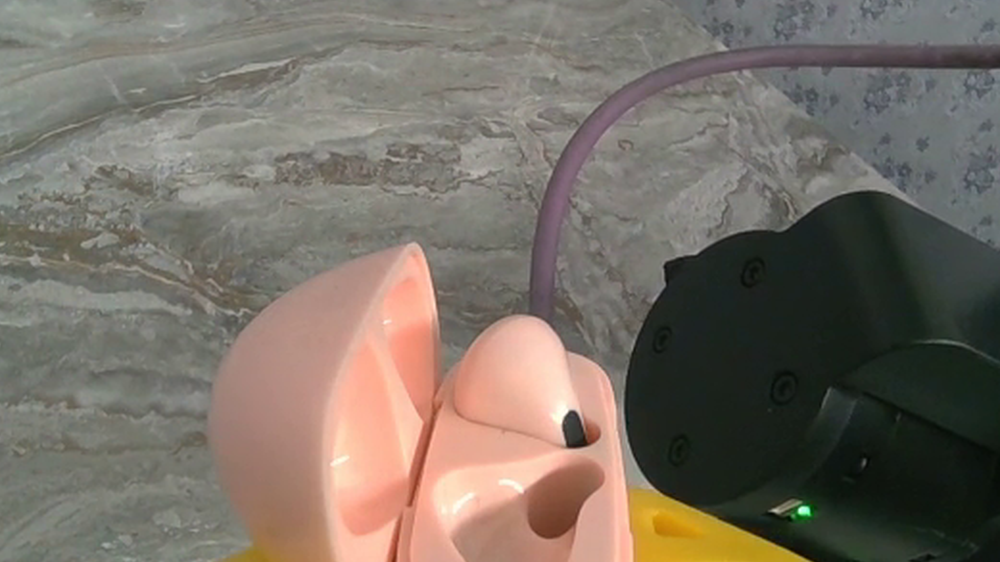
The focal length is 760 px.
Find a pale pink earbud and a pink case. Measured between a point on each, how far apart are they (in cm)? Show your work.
Pale pink earbud: at (511, 384), depth ≈ 8.0 cm
Pink case: at (352, 470), depth ≈ 6.4 cm
Gap in the image plane ≈ 1.4 cm
Depth gap = 8.0 - 6.4 = 1.6 cm
Total distance = √(gap in the image plane² + depth gap²) = √(1.4² + 1.6²) = 2.1 cm
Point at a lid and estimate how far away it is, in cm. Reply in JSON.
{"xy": [327, 384], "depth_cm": 5.8}
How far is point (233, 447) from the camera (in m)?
0.060
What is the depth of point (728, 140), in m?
0.613
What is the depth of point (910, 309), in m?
0.120
